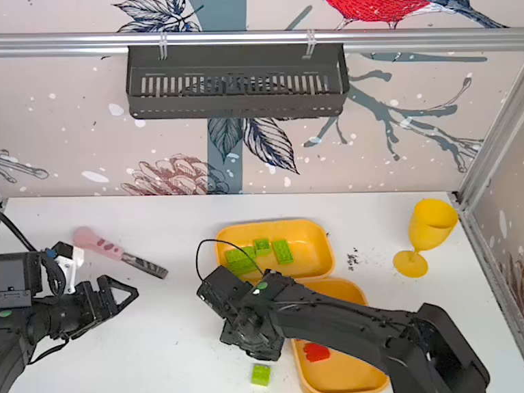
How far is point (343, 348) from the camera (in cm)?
60.4
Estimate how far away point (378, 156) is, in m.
1.219
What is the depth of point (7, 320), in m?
0.620
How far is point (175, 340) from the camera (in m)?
0.994
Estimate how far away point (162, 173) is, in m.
1.246
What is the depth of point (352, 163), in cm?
122.9
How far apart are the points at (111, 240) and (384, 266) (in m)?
0.625
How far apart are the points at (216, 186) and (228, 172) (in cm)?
5.2
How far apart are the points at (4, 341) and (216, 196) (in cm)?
78.5
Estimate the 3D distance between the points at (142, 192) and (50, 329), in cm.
62.4
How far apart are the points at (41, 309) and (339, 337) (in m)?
0.416
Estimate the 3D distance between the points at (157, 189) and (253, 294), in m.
0.649
